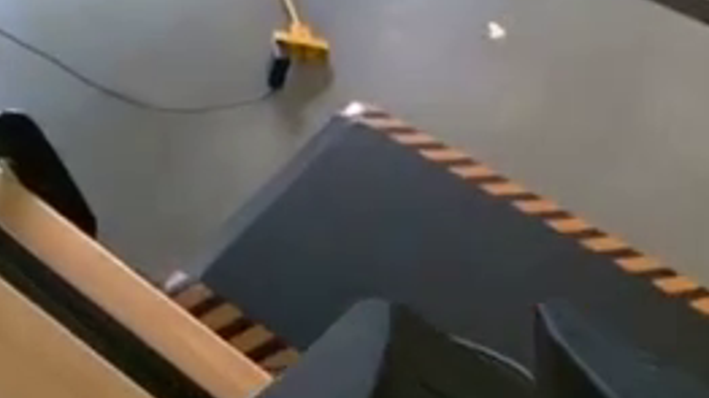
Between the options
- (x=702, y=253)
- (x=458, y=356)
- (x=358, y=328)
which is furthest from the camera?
(x=702, y=253)

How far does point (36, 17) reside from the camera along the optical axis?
1854 millimetres

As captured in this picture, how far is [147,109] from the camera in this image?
167.6 centimetres

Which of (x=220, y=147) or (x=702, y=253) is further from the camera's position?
(x=220, y=147)

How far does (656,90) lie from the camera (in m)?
1.589

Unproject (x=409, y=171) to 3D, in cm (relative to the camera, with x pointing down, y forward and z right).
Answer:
(-4.8, 151.2, 9.8)

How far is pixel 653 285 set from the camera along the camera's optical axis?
4.410 ft

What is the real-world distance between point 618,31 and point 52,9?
1164 millimetres

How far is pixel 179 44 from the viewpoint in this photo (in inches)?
69.68

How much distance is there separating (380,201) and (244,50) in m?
0.474

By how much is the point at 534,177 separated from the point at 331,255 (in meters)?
0.379

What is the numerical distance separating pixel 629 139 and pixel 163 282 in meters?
0.838

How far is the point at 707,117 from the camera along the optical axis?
1.542 meters

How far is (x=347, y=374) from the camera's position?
81 mm

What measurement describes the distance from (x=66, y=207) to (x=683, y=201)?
1.170 metres

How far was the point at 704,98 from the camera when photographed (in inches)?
61.82

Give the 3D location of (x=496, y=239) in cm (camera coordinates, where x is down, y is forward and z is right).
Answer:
(6.5, 141.3, 23.1)

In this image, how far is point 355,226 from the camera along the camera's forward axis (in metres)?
1.459

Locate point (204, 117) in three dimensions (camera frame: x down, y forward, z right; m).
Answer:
(-0.153, 1.650, -0.278)

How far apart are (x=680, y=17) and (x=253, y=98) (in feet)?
2.780

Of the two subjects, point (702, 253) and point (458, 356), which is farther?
point (702, 253)

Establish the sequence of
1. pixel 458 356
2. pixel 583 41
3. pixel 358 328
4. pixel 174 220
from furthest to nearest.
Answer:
pixel 583 41
pixel 174 220
pixel 458 356
pixel 358 328

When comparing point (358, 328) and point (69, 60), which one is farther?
point (69, 60)
